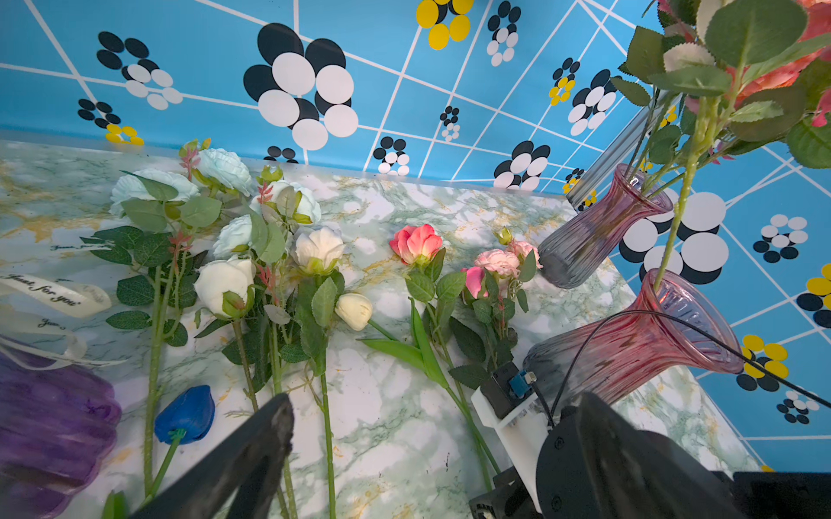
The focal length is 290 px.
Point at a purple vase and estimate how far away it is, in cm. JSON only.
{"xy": [578, 245], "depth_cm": 51.6}
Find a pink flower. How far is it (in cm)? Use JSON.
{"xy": [417, 244], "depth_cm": 42.5}
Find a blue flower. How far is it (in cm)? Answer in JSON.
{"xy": [188, 413], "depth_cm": 24.1}
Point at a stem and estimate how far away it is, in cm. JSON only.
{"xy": [238, 327], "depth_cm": 30.2}
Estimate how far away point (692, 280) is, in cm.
63.9
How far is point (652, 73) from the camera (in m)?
0.337
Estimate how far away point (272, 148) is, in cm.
49.6
